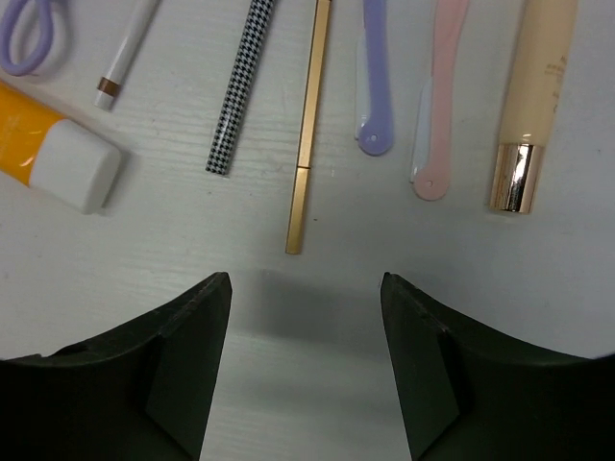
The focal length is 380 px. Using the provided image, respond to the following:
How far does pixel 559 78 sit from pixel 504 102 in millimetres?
21

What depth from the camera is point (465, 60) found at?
0.543 feet

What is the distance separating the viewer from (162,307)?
10.5 centimetres

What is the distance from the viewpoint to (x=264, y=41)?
16.8 centimetres

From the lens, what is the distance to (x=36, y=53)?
6.40 inches

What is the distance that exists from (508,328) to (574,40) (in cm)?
13.2

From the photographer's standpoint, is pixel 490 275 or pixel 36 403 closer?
pixel 36 403

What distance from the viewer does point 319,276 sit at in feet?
0.584

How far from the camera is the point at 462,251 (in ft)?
0.572

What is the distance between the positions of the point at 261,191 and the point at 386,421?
0.416ft

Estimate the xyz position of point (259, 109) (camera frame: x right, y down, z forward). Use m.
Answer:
(-0.020, -0.054, 0.172)

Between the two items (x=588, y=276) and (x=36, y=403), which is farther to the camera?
(x=588, y=276)

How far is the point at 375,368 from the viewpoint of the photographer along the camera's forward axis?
0.596ft

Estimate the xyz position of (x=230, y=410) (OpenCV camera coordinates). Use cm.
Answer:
(-3.7, 9.0, 18.7)

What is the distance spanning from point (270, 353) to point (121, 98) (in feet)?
0.456

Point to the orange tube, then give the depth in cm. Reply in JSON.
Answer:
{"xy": [38, 134], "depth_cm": 15.8}

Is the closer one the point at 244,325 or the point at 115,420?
the point at 115,420

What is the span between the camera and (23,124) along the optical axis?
15.8cm
